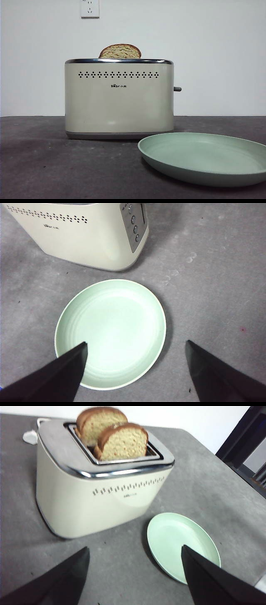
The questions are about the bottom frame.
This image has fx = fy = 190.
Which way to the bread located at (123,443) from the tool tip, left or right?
left
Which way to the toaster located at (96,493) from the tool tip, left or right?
left
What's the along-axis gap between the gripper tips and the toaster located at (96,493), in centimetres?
18.2 cm
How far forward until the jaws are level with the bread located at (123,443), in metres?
0.240 m
